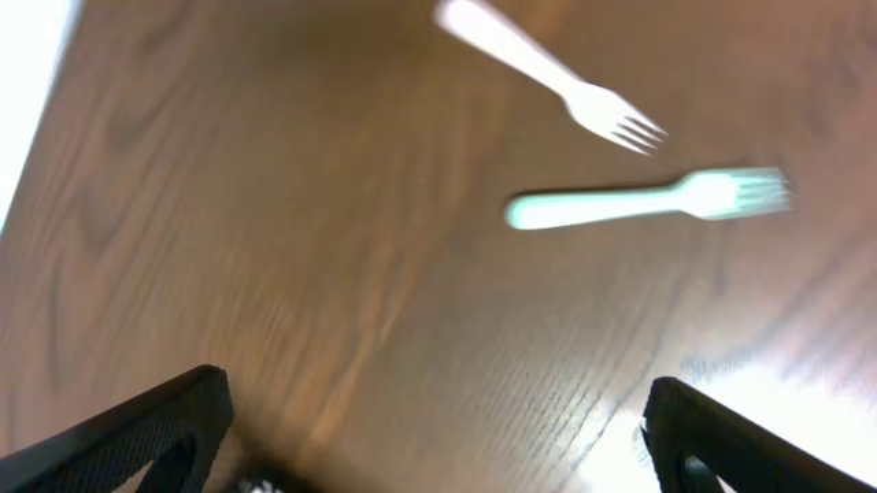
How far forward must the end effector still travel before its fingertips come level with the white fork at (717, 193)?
Around 19.3 centimetres to go.
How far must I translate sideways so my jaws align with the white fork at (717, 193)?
Close to 17.5 centimetres right.
